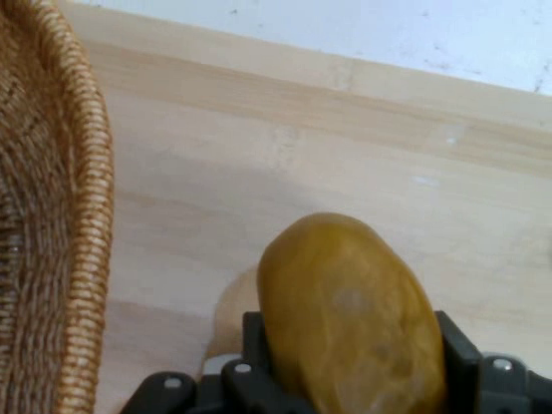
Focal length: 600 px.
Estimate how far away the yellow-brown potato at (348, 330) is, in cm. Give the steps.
Physical span ≈ 4.5 cm
Edges: (270, 347), (433, 312)
Span in pixels = √((433 - 270)² + (347 - 312)²) = 167 px
Depth = focal length · physical span / span in pixels = 600 · 4.5 / 167 = 16.2 cm
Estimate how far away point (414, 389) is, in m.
0.144
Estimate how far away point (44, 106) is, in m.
0.242
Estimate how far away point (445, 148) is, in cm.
28.4
